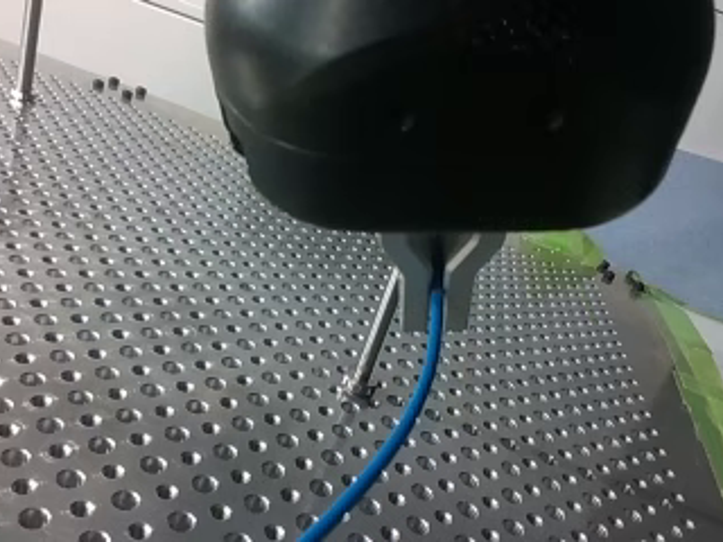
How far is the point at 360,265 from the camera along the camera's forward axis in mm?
483

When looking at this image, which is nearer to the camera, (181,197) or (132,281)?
(132,281)

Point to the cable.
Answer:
(407, 421)

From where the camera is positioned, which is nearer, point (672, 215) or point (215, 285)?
point (215, 285)

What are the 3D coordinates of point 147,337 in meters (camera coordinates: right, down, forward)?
(-0.101, 0.032, 0.328)

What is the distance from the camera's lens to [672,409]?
430mm

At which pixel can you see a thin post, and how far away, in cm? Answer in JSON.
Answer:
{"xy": [378, 339], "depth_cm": 32.5}

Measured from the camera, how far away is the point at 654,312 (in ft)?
1.98

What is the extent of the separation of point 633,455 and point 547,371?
0.250 ft

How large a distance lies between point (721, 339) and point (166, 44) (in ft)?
3.13

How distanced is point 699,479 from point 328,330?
21.5cm

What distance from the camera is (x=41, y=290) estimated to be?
330mm

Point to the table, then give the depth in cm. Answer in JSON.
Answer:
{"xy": [120, 339], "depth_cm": 31.2}

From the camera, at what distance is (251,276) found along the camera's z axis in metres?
0.41

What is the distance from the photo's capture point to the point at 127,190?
1.546ft

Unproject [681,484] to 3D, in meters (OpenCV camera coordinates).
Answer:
(0.166, 0.111, 0.351)

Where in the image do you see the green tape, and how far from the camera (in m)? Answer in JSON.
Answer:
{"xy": [708, 382], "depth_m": 0.493}

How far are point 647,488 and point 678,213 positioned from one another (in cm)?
67.8

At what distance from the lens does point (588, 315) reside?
0.54 metres

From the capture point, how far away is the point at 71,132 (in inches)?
21.31

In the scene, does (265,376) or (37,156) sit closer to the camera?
(265,376)
